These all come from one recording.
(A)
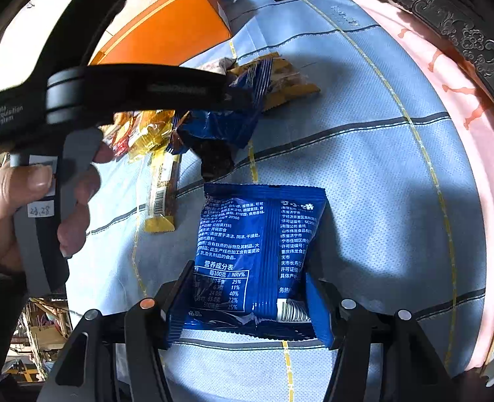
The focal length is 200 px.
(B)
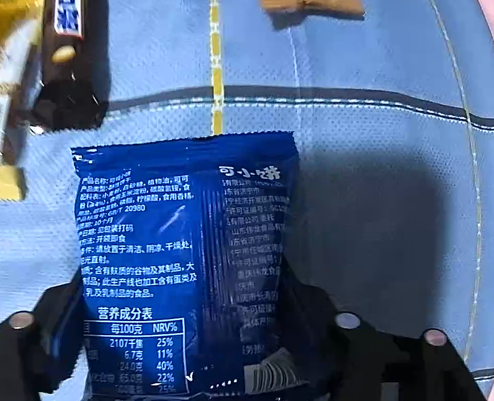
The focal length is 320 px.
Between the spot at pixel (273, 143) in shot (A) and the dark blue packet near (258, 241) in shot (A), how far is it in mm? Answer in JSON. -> {"answer_mm": 98}
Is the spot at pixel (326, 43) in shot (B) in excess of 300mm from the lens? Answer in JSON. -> {"answer": false}
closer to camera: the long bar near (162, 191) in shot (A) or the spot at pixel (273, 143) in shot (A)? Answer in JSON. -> {"answer": "spot at pixel (273, 143) in shot (A)"}
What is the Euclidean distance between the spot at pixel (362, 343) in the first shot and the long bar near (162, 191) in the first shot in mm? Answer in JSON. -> {"answer_mm": 212}
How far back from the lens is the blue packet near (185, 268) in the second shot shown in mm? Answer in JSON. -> {"answer_mm": 93}
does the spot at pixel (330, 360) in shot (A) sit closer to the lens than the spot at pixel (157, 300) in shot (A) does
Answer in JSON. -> {"answer": false}
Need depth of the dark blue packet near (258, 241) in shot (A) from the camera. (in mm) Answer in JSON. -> {"answer_mm": 116}
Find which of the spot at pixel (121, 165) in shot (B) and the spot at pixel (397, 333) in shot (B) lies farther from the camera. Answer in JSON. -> {"answer": "spot at pixel (397, 333) in shot (B)"}
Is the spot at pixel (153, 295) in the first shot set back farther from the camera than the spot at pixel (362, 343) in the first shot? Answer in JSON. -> {"answer": true}
